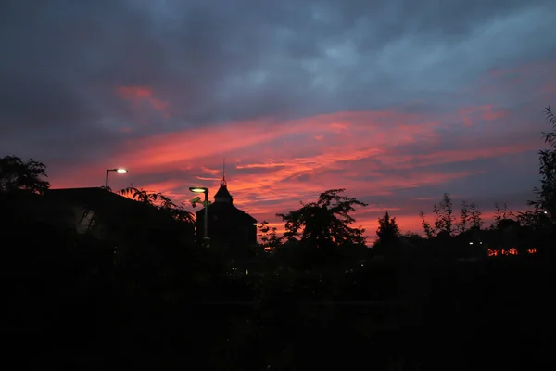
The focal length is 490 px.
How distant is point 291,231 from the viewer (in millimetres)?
23734

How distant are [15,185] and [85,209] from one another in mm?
1299

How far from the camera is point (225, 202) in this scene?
232ft

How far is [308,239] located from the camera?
2198 cm

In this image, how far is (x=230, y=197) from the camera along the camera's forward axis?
72.8 metres

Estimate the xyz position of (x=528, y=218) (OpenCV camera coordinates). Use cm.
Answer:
(404, 53, 791)

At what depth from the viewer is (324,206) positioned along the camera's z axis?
23.3m

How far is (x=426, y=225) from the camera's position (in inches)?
523

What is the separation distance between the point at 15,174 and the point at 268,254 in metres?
13.8

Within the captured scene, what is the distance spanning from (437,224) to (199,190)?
8.18 metres

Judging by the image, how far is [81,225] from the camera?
12.4 meters

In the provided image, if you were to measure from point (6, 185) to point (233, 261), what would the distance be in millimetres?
4867

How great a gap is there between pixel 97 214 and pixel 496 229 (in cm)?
790

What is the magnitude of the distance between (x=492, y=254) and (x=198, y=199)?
1088cm

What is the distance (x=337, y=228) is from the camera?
74.4ft

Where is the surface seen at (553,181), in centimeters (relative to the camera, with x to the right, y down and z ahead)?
(471, -7, 839)

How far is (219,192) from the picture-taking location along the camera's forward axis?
236 feet

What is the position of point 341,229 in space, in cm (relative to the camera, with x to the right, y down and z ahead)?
(292, 203, 2261)
